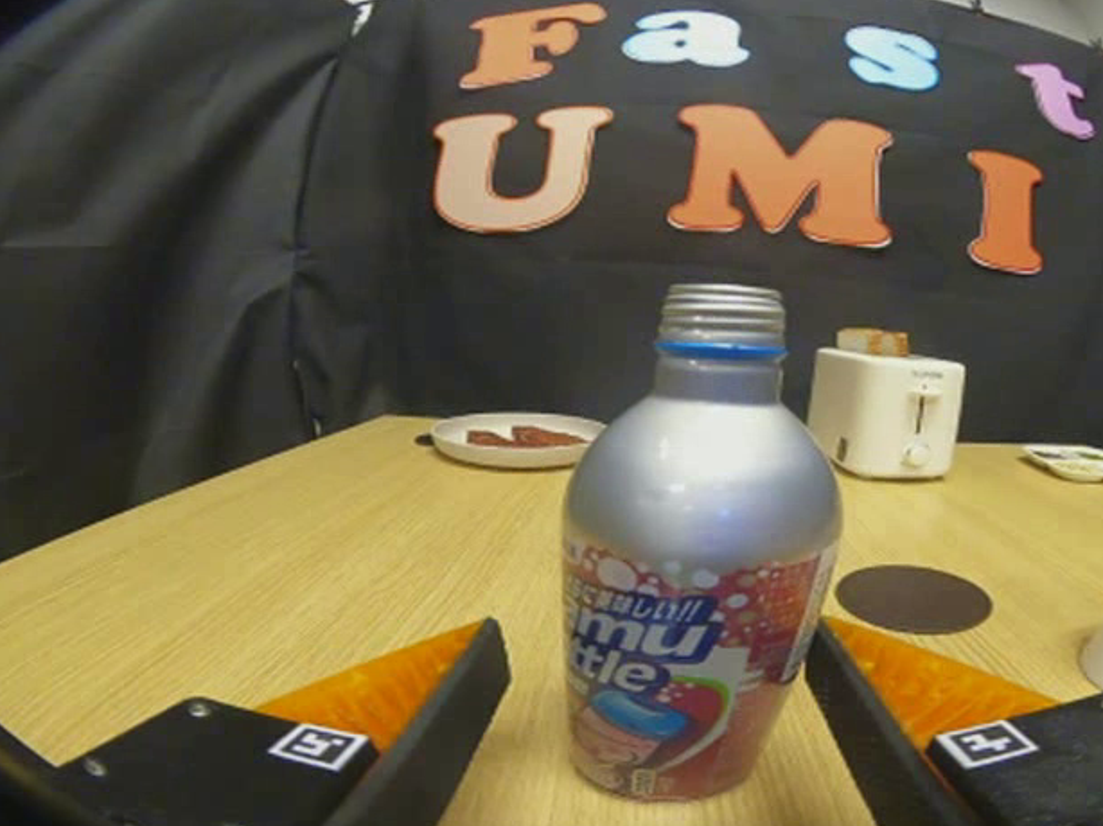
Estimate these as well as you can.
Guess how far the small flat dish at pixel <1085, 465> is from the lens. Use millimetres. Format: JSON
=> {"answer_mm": 542}
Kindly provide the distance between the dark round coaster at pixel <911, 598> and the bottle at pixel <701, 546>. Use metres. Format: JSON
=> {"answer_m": 0.243}
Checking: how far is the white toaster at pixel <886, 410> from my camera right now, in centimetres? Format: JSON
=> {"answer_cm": 55.3}
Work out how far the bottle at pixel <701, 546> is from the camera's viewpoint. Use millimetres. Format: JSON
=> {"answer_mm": 119}
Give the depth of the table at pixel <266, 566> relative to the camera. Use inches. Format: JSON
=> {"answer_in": 12.0}
